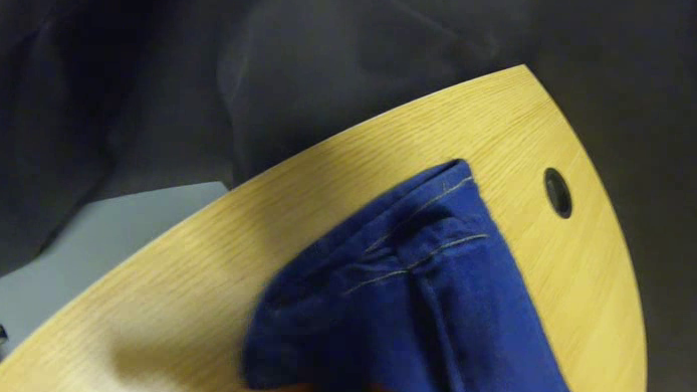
Estimate the distance from the camera to the surface at (x=212, y=382). [centimetres] Roughly is fine.
10 centimetres
Which is the far one, the surface at (x=498, y=311) or the surface at (x=198, y=319)?
the surface at (x=498, y=311)
how far away is the surface at (x=505, y=356) from the camera in this shot
[centimetres] Roughly is fine.
15 centimetres
I'd like the distance from the camera to the surface at (x=329, y=262). [centimetres] Roughly is fine.
14 centimetres
Need depth of the surface at (x=521, y=134) from the camera. [centimetres] Roughly is fine.
26 centimetres
